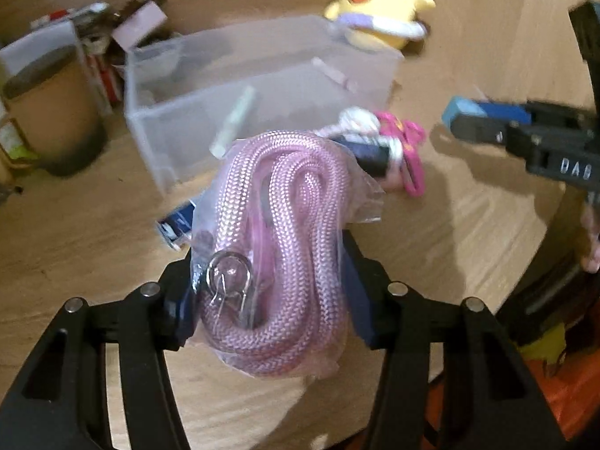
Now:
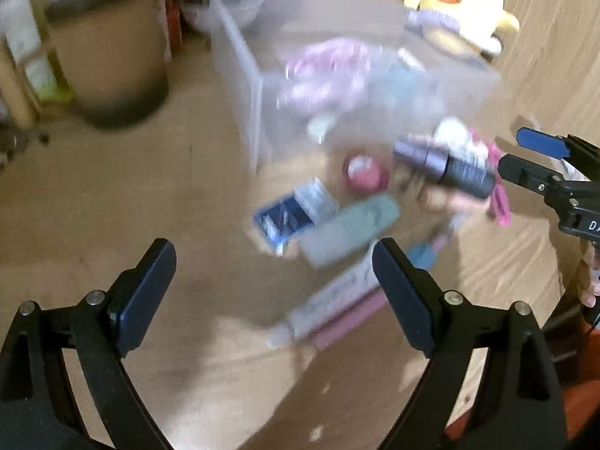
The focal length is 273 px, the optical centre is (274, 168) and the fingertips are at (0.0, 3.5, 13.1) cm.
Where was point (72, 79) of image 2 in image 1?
[32, 139]
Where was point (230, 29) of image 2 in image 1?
[134, 81]
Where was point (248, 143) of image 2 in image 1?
[150, 168]
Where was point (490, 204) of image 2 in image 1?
[401, 180]
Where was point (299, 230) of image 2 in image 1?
[191, 231]
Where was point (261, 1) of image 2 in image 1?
[180, 49]
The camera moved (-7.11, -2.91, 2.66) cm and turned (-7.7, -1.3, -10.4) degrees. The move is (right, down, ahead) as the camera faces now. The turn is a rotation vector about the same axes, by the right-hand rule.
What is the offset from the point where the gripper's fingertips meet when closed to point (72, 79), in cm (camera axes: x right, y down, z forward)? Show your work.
Match in image 1: (32, 139)
Lens distortion: too large to triangulate
Depth ≈ 15.5 cm
Right of the camera ≈ -15.1 cm
Down from the camera ≈ -6.7 cm
Offset = (right, down, depth) - fingertips = (-15.1, -6.7, 15.5) - (0.0, 3.5, 13.1) = (-15.1, -10.2, 2.4) cm
Is that point where the fingertips would close? no
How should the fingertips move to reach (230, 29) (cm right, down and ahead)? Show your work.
Match in image 1: (134, 81)
Lens distortion: too large to triangulate
Depth ≈ 15.9 cm
Right of the camera ≈ -2.8 cm
Down from the camera ≈ -9.0 cm
Offset = (right, down, depth) - fingertips = (-2.8, -9.0, 15.9) - (0.0, 3.5, 13.1) = (-2.8, -12.5, 2.8) cm
Is that point where the fingertips would close? no
